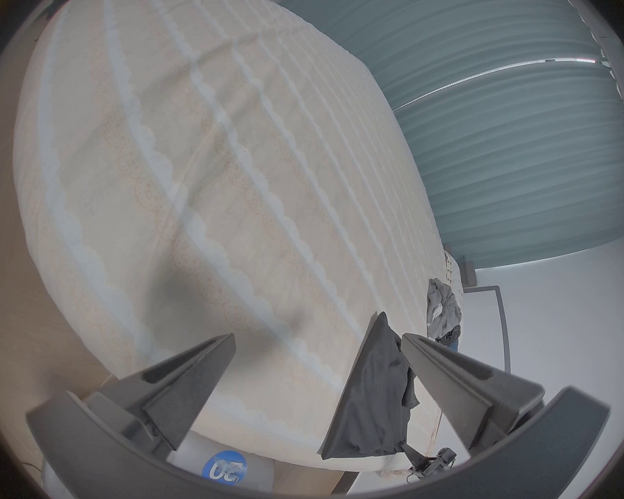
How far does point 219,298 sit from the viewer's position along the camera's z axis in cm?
12.2

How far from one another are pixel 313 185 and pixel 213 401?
0.782 ft

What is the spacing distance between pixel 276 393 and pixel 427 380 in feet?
0.43

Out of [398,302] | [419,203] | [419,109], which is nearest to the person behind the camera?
[398,302]

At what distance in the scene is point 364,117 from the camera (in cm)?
42.5

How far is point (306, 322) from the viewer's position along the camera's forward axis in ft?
0.58

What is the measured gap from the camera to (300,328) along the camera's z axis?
0.17m

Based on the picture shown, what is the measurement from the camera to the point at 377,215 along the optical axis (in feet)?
1.13

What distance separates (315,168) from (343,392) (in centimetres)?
29.6

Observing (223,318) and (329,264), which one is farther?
(329,264)

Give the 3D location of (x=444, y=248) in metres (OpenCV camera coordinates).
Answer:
(1.331, -0.012, 1.569)

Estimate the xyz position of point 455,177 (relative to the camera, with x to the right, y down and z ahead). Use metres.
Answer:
(1.167, -0.586, 1.177)

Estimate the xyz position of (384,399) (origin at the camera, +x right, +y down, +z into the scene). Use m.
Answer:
(0.115, 0.241, 0.227)

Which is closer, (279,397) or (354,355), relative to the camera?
(279,397)

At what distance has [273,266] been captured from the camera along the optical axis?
16.2 cm

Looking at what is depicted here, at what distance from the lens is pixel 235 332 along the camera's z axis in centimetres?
12.6

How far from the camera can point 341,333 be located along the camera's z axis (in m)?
0.21

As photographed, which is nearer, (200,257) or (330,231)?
(200,257)

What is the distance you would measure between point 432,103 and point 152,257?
1.71 meters

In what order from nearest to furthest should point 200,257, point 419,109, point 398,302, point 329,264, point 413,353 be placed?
point 413,353 → point 200,257 → point 329,264 → point 398,302 → point 419,109

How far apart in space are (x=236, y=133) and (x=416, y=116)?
5.156ft

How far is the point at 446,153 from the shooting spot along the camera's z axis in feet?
3.65
